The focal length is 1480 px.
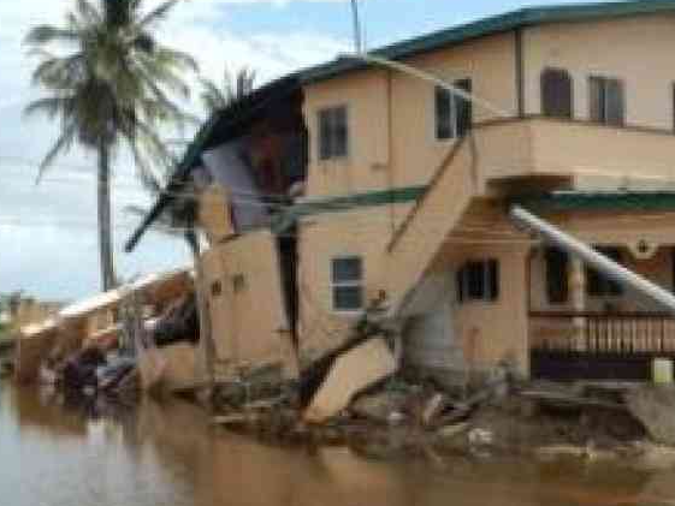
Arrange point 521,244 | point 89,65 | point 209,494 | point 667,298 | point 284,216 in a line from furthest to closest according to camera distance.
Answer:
point 89,65 > point 284,216 > point 521,244 > point 209,494 > point 667,298

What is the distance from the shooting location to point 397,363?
104ft

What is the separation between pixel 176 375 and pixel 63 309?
11.5 m

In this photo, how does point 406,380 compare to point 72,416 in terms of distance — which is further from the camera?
point 72,416

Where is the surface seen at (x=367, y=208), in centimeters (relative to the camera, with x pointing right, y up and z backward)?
(68, 101, -3368)

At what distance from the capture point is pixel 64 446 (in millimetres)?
30653

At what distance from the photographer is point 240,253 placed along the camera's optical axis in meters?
37.7

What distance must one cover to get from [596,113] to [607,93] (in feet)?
1.92

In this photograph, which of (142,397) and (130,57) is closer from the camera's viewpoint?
(142,397)

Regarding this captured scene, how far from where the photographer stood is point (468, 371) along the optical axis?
3118 centimetres

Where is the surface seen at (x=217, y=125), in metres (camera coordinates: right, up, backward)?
(-3.30, 3.50, -40.69)

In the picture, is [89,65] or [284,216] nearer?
[284,216]

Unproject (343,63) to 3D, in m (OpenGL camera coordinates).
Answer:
(0.14, 4.40, -34.50)

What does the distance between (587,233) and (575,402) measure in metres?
3.24

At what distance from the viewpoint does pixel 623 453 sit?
2617 cm

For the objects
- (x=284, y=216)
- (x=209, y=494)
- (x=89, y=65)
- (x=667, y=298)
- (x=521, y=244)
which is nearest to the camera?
(x=667, y=298)

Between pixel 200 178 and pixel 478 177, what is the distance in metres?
16.0

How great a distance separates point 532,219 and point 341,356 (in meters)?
14.0

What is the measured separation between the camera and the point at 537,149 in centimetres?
2808

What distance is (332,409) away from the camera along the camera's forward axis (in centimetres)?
3100

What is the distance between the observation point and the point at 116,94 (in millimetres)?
56142

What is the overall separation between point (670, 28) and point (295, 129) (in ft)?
34.7

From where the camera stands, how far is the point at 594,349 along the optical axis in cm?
2826
